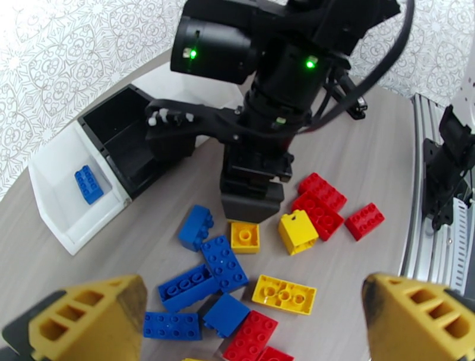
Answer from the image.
Q1. Scanning the photo from top to bottom, which of the blue brick at (x=226, y=269) or the blue lego at (x=91, y=190) would you reach first?
A: the blue brick
B: the blue lego
A1. B

Q2. After applying np.flipud to the image, which would appear higher, the blue brick at (x=226, y=269) or the blue lego at (x=91, y=190)?
A: the blue brick
B: the blue lego
A2. A

Q3. Two claims: the blue brick at (x=226, y=269) is to the left of the blue lego at (x=91, y=190), or the blue brick at (x=226, y=269) is to the right of the blue lego at (x=91, y=190), from the camera's view. Which direction appears in the false claim: left or right?
A: right
B: left
A3. B

Q4. If the blue brick at (x=226, y=269) were turned to face the yellow brick at (x=299, y=236), would it be facing to the left or right in the photo?
A: right
B: left
A4. A

Q5. After the yellow brick at (x=299, y=236) and the blue lego at (x=91, y=190) trade places, the yellow brick at (x=299, y=236) ends up on which side of where it started in the image, right or left?
A: left
B: right
A5. A

